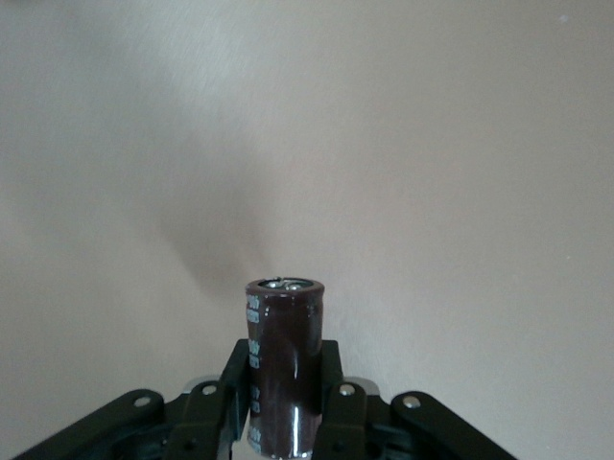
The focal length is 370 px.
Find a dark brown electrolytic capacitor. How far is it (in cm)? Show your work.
Position in the image: (282, 326)
Edges: (249, 368), (321, 368)
Size in the image = 321 − 249 = 72 px
Actual size ≈ 2.6 cm
Distance = focal length × actual size / size in the image = 370 × 2.6 / 72 = 13.4 cm
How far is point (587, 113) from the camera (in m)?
0.243
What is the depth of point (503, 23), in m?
0.225
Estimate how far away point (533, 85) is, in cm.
23.4
